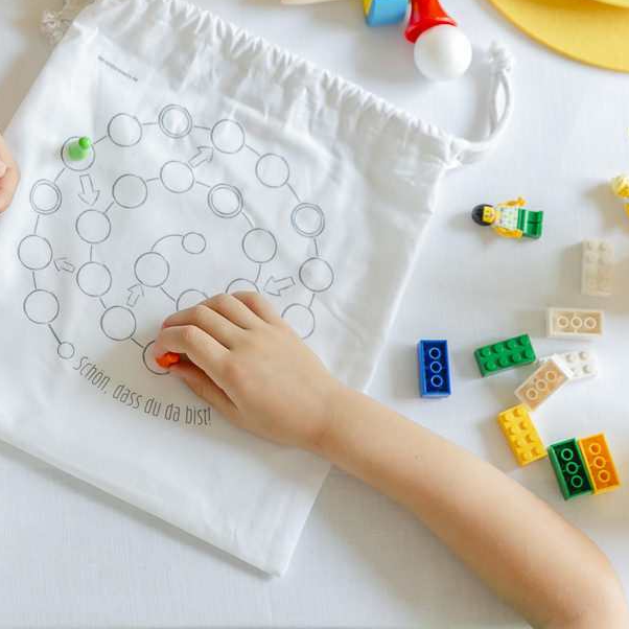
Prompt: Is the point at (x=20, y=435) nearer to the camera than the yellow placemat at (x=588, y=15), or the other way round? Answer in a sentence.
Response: The point at (x=20, y=435) is in front.

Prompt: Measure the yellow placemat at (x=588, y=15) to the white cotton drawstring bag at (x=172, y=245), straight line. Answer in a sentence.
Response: The distance is about 28.1 cm.

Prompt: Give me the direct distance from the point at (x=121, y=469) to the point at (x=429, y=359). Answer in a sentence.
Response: I get 17.3 cm.

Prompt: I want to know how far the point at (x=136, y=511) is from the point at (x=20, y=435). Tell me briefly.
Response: Approximately 7.1 cm.

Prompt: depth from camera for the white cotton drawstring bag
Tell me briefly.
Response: 68.9 cm, roughly.

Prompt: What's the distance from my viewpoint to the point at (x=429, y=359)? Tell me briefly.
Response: Somewhere near 68.3 cm.

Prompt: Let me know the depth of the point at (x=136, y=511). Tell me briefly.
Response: Depth: 65.1 cm.

